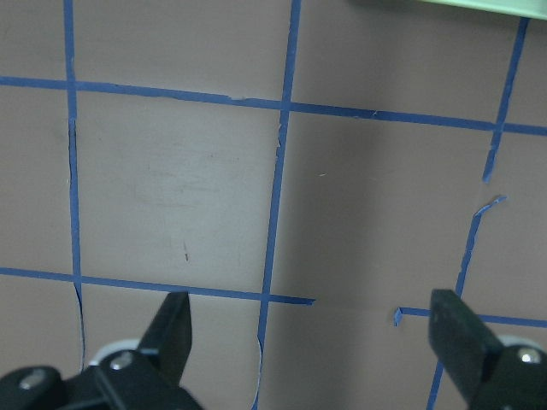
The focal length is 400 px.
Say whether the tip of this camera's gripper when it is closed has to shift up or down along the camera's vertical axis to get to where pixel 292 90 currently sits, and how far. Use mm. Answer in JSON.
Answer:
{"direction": "up", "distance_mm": 161}

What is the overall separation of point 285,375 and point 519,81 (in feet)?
1.483

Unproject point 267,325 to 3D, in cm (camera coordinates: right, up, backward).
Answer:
(-1.7, -15.6, -51.4)

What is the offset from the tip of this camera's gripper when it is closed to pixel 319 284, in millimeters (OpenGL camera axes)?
(37, -61, -338)

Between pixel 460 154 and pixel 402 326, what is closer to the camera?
pixel 460 154

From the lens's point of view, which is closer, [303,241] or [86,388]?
[86,388]

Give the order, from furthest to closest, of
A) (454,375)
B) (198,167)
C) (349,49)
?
(198,167) → (349,49) → (454,375)

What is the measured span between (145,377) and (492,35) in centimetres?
46.3

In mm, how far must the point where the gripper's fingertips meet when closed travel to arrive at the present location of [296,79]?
323

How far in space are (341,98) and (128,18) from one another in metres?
0.241

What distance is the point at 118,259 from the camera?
493mm

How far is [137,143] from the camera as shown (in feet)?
1.491

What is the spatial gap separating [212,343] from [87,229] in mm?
214

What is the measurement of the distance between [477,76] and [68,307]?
0.559 metres

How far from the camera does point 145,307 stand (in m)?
0.511

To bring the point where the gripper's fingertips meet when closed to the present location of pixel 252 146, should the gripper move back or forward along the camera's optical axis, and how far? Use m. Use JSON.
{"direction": "forward", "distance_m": 0.293}

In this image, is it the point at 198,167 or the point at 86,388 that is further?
the point at 198,167

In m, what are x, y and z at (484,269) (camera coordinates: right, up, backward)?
(0.248, -0.080, -0.486)

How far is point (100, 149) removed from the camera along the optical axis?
1.500 feet

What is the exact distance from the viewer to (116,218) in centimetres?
47.9

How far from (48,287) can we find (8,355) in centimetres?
12.5

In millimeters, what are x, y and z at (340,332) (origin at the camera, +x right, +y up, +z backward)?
(77, -166, -515)

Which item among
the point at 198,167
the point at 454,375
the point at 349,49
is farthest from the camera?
the point at 198,167

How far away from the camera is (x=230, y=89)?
436 millimetres

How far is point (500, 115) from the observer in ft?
1.434

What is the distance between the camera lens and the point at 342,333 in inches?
20.27

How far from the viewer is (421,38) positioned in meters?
0.417
